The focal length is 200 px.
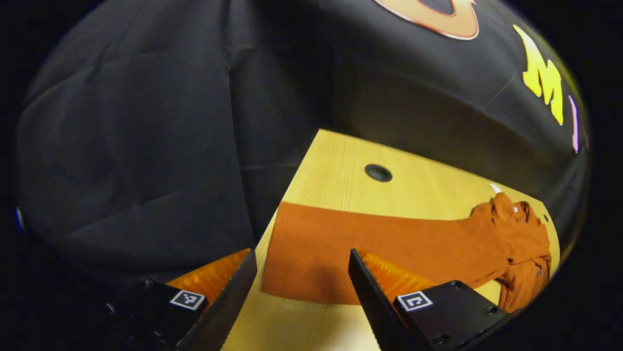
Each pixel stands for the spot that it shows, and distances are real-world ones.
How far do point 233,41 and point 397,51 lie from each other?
31.6cm

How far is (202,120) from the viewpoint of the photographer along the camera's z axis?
32.1 centimetres

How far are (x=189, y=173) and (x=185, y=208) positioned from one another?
0.284 ft

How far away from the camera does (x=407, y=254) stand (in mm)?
173

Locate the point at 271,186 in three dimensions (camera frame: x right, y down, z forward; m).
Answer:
(-0.110, 0.035, 0.522)

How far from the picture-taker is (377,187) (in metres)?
0.28

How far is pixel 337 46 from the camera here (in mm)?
291

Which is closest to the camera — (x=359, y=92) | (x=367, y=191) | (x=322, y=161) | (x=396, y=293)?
(x=396, y=293)

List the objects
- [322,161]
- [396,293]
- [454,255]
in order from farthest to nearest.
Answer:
1. [322,161]
2. [454,255]
3. [396,293]

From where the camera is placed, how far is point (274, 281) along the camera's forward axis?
0.13 metres

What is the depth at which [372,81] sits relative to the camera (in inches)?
13.04

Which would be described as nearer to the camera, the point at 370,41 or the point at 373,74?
the point at 370,41

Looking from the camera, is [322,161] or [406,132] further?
[406,132]

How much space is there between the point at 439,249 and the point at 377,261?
12.9 cm

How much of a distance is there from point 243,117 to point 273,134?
0.278 ft

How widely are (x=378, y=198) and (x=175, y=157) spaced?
1.191 feet

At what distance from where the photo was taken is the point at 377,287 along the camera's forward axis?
0.09m

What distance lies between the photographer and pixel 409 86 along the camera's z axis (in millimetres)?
315

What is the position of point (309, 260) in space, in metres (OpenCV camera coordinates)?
(-0.001, 0.083, 0.154)

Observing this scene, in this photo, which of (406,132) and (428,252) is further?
(406,132)

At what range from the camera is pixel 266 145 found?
452 millimetres

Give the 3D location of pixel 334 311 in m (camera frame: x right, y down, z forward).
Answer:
(0.019, 0.120, 0.117)

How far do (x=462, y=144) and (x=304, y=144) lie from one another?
0.40 meters
